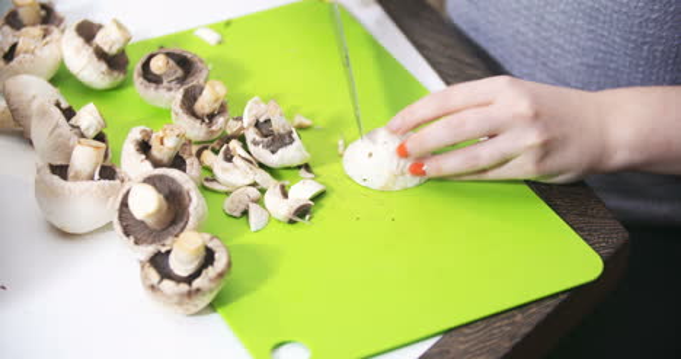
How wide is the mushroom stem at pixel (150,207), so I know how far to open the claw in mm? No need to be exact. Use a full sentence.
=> The mushroom stem at pixel (150,207) has a width of 20 millimeters.
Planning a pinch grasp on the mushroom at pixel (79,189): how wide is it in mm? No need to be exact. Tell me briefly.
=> The mushroom at pixel (79,189) has a width of 56 millimeters.
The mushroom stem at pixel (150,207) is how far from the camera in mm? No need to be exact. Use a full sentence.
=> The distance between the lens and the mushroom stem at pixel (150,207) is 601 millimeters.
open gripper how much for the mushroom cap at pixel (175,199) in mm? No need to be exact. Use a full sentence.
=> To fit around the mushroom cap at pixel (175,199), the fingers should spread 54 millimeters.
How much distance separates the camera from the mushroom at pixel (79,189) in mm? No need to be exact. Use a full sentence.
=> The camera depth at the mushroom at pixel (79,189) is 633 millimeters.
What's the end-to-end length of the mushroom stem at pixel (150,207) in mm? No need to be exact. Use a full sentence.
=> Judging from the image, the mushroom stem at pixel (150,207) is about 31 millimeters long.
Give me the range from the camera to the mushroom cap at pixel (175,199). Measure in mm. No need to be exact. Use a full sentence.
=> The mushroom cap at pixel (175,199) is at a depth of 632 millimeters.
